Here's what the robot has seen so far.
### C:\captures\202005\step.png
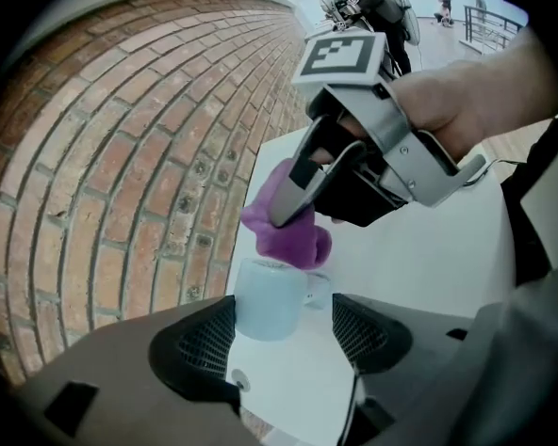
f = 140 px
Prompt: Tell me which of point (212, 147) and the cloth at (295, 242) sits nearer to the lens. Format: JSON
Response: {"result": "cloth at (295, 242)"}

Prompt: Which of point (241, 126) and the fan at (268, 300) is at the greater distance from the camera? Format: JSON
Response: {"result": "point (241, 126)"}

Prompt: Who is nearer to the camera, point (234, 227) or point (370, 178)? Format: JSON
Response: {"result": "point (370, 178)"}

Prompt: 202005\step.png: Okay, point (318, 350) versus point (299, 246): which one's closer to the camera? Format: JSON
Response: {"result": "point (299, 246)"}

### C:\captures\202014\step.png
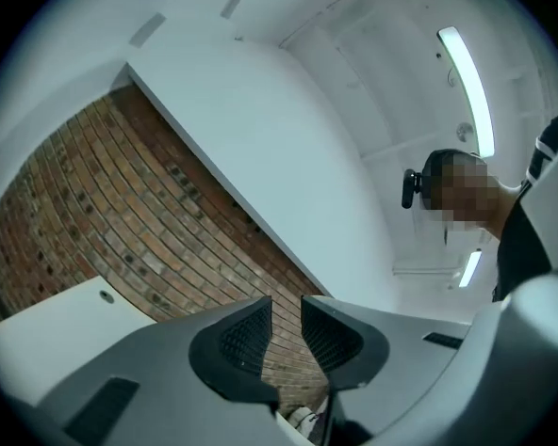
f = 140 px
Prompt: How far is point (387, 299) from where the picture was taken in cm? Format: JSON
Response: {"result_cm": 204}

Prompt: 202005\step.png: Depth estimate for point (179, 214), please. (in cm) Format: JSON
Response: {"result_cm": 27}

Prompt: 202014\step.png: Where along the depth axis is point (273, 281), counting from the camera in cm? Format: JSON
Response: {"result_cm": 84}

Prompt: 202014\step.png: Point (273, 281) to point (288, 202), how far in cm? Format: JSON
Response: {"result_cm": 49}

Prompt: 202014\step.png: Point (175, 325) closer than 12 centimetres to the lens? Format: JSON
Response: {"result": true}

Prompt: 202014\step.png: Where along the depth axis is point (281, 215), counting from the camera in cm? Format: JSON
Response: {"result_cm": 74}

